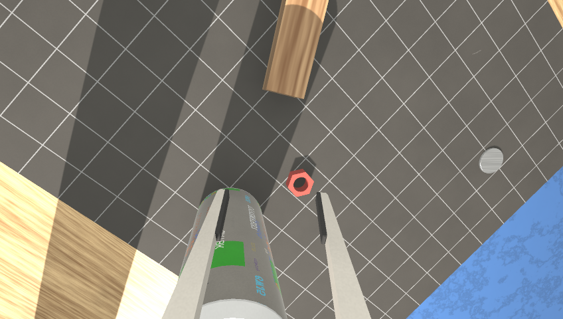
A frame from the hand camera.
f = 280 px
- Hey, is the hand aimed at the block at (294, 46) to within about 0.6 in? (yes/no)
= no
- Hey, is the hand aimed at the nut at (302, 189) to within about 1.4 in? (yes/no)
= no
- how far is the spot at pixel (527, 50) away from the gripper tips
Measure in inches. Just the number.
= 10.9
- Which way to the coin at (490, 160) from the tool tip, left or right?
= right
